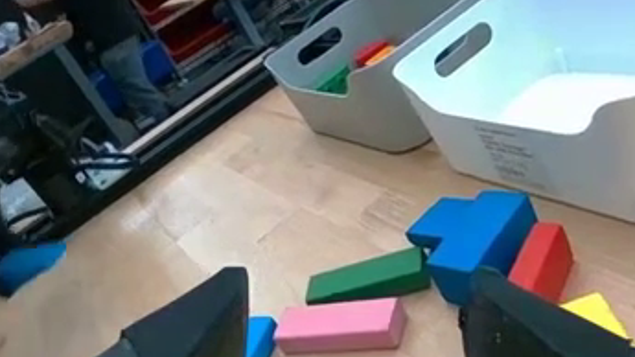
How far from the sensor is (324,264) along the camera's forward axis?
41.3 centimetres

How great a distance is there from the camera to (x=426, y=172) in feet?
1.470

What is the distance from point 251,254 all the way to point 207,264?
0.155ft

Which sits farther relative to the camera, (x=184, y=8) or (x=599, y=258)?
(x=184, y=8)

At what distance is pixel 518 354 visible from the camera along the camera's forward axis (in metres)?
0.084

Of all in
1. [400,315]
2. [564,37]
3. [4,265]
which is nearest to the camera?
[400,315]

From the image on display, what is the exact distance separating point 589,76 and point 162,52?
9.817 ft

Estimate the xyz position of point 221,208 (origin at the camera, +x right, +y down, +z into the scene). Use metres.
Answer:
(-0.092, 0.029, 0.572)

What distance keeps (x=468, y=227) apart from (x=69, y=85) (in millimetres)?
3135

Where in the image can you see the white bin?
[634, 70]

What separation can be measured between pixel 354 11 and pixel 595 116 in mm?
395

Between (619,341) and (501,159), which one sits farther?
(501,159)

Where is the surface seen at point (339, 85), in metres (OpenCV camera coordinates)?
(0.022, -0.094, 0.608)

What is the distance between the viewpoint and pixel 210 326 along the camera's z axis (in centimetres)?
7.7

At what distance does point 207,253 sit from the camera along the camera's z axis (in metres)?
0.510

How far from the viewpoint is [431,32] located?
0.440 meters

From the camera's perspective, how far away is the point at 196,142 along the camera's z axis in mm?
779

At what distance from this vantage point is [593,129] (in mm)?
278
